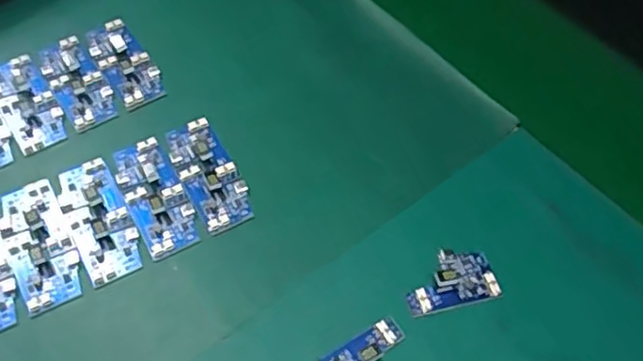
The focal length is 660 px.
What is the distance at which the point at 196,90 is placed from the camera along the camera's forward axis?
0.489 metres

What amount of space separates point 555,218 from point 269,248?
19.0 cm

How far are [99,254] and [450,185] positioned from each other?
237mm

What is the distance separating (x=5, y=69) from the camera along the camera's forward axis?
0.497 meters

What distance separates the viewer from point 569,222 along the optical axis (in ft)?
1.421

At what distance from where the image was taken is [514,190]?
44.9 centimetres

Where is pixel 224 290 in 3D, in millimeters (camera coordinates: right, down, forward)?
(-59, 67, 400)

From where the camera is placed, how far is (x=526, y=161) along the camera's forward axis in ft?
1.519

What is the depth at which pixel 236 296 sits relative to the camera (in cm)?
39.8

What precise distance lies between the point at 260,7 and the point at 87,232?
233 mm

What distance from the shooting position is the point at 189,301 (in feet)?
1.291

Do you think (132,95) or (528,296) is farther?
(132,95)

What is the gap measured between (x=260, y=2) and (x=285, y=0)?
2.0 centimetres

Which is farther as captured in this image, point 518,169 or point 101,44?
point 101,44

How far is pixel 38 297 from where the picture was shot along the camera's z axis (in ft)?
1.287

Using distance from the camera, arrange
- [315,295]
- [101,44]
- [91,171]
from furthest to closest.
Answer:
[101,44] > [91,171] > [315,295]

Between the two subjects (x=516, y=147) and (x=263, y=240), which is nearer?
(x=263, y=240)

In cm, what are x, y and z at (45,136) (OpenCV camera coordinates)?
(-19.6, -3.1, 46.6)

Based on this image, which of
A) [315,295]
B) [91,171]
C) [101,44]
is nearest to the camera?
[315,295]

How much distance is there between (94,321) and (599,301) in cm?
30.4

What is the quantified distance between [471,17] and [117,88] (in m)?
0.336

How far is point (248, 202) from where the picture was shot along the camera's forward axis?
44.1cm

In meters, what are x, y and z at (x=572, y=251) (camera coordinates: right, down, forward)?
(0.162, 0.046, 0.422)
